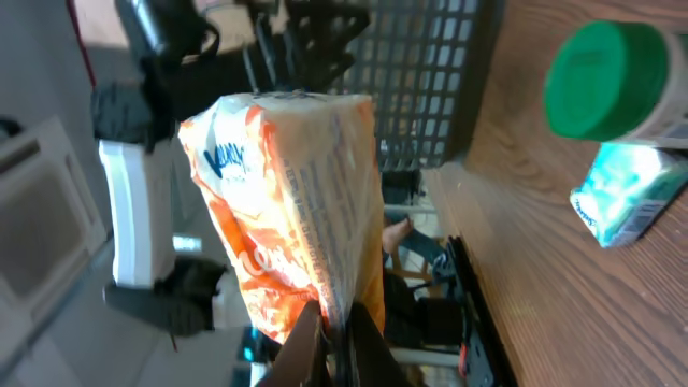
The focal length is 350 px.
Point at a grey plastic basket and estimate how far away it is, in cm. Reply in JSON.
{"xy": [421, 49], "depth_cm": 49.9}
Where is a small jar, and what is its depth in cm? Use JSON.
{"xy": [617, 76], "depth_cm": 17.2}
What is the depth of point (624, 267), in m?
0.251
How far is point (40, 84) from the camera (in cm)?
256.6
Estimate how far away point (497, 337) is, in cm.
41.0
